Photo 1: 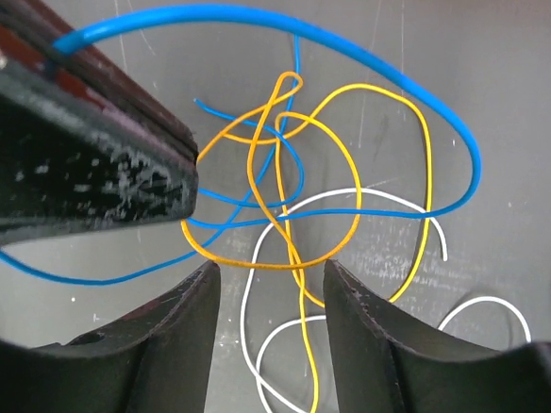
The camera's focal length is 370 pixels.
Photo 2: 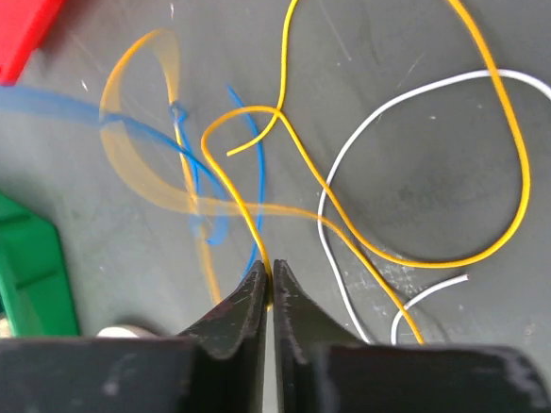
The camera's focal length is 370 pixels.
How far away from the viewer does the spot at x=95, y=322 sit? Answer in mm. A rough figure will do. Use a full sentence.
The estimated depth of the spot at x=95, y=322 from the camera is 385 mm.
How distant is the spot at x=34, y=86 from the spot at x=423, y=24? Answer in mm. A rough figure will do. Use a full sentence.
The vector from the spot at x=423, y=24 to the spot at x=34, y=86 has a length of 329 mm.
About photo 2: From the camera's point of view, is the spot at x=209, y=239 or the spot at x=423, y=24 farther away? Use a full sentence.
Between the spot at x=209, y=239 and the spot at x=423, y=24, the one that lies farther from the camera is the spot at x=209, y=239.
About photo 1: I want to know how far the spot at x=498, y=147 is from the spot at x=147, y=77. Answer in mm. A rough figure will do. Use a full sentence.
The distance from the spot at x=498, y=147 to the spot at x=147, y=77 is 194 mm.
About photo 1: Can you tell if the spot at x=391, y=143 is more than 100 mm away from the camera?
yes
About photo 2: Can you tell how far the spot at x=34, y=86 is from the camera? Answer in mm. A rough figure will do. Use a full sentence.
The scene depth at the spot at x=34, y=86 is 321 mm.
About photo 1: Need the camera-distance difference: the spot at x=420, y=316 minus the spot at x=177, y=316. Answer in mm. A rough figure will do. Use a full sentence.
With the spot at x=177, y=316 set to zero depth, the spot at x=420, y=316 sits at 106 mm.
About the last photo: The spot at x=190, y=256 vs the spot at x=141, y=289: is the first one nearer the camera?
yes
